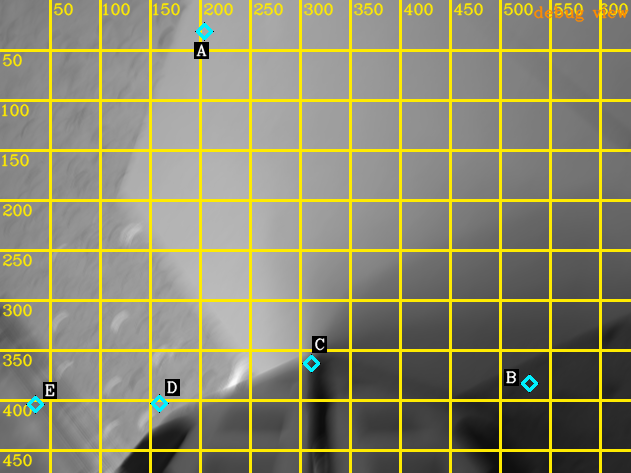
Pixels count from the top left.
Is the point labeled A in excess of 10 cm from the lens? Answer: No.
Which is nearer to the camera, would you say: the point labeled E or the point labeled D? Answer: Looks like the point labeled D.
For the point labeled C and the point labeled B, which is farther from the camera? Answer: the point labeled C
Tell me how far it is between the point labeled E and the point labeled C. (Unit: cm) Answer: approx 24.8 cm
